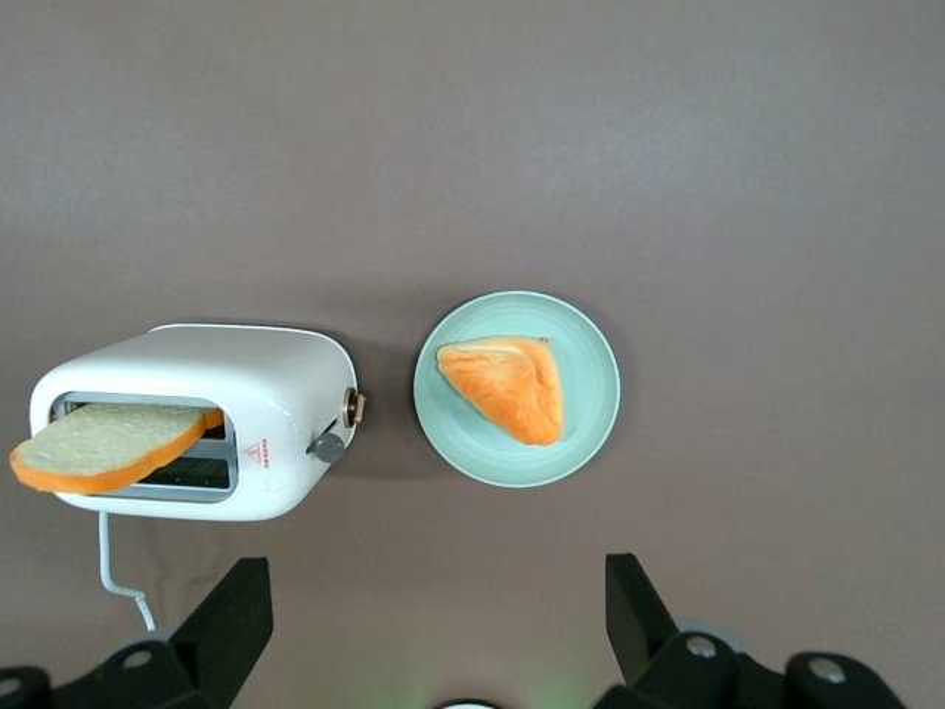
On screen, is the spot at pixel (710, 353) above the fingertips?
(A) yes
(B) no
A
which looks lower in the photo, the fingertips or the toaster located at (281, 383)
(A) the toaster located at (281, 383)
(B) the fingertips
B
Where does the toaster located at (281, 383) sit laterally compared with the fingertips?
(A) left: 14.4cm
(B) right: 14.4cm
A
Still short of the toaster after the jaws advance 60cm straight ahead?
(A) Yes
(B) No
B
